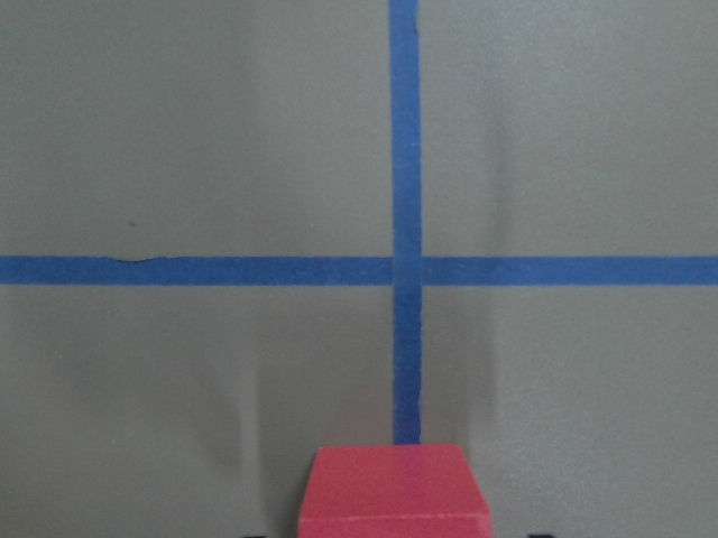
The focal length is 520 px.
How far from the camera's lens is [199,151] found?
0.181m

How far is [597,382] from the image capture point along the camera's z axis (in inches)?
7.15

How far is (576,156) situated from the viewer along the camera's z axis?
0.178 meters

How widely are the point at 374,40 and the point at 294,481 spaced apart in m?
0.156

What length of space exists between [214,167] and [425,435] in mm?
119

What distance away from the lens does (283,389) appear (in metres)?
0.184

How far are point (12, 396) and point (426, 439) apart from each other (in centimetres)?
14.9

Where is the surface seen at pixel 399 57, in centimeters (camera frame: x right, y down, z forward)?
(1.4, -7.3, 17.8)

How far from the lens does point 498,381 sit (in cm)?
18.2

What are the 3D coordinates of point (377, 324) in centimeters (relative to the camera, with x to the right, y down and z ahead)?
(0.6, 1.9, 18.2)

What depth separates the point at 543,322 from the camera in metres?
0.181

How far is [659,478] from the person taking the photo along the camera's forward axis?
0.183 metres

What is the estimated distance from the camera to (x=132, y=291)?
184mm

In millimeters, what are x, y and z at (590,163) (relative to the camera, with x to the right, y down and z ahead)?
(79, -37, 178)

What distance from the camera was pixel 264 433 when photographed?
185mm

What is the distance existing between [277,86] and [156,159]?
4.9 cm

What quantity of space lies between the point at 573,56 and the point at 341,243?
0.102m
